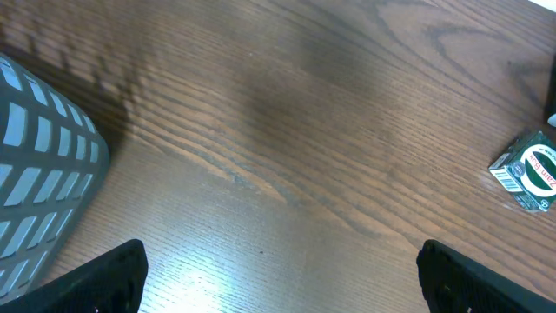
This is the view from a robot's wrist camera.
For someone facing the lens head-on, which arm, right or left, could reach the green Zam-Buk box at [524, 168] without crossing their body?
Left
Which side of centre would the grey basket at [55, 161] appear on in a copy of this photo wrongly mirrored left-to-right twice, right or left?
Left
